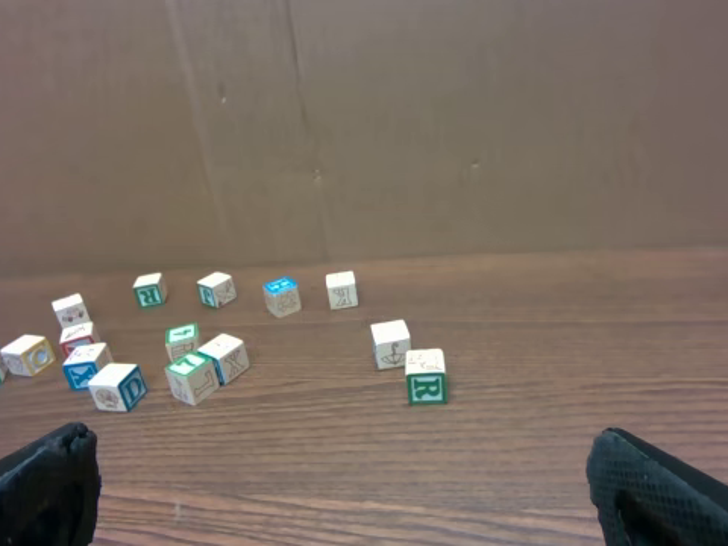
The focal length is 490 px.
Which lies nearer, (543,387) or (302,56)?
(543,387)

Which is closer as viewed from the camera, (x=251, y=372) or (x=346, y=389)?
(x=346, y=389)

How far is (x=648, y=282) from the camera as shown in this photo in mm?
508

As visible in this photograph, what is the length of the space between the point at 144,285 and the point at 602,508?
58.2 cm

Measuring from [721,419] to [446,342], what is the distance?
0.680 ft

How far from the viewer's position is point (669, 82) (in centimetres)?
51.5

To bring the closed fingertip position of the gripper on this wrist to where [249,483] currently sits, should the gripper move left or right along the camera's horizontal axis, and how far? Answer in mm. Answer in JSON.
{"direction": "left", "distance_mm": 75}

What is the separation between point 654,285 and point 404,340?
0.908 feet

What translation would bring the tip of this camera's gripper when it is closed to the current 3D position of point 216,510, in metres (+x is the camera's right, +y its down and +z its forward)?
(-0.093, 0.118, 0.219)

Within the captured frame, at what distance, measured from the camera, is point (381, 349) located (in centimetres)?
41.7

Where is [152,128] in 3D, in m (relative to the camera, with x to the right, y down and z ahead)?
(-0.274, -0.187, 0.628)

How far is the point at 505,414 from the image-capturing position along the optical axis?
0.359 metres

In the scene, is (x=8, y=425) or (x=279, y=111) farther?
(x=279, y=111)

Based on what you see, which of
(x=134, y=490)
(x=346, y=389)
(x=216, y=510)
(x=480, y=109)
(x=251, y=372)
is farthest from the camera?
(x=480, y=109)

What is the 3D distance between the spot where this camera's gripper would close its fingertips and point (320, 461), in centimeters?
26.6

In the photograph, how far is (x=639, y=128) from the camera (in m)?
0.538

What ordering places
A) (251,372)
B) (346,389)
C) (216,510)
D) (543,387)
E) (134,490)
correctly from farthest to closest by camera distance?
(251,372) → (346,389) → (543,387) → (134,490) → (216,510)

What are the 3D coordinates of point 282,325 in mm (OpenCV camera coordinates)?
(-86, 55, 520)

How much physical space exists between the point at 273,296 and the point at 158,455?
204mm

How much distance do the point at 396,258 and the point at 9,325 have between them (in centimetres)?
49.2

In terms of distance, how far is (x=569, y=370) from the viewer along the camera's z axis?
395mm

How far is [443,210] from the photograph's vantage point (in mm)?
610

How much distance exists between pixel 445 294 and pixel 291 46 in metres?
0.329

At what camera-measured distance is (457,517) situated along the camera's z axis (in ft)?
0.945

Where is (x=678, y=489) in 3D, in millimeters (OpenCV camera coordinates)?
(46, 32, 72)

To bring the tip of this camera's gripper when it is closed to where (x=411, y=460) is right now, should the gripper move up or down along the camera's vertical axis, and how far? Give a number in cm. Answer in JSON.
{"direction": "down", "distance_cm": 9.2}

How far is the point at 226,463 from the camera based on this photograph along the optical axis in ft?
1.147
